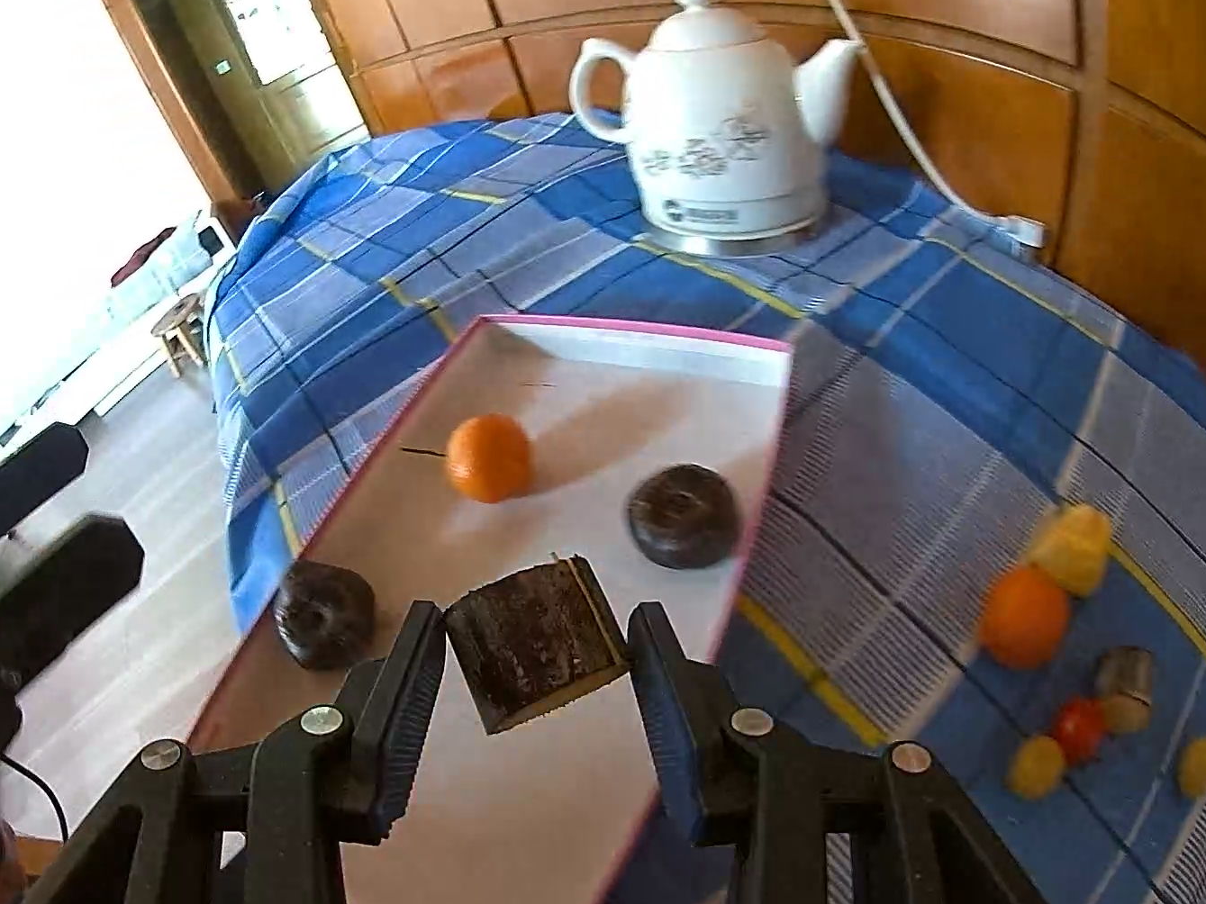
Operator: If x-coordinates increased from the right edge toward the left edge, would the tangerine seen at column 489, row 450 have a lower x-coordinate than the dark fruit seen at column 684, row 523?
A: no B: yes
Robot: A
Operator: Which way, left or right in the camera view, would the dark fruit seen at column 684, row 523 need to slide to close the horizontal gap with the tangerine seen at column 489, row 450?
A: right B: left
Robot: B
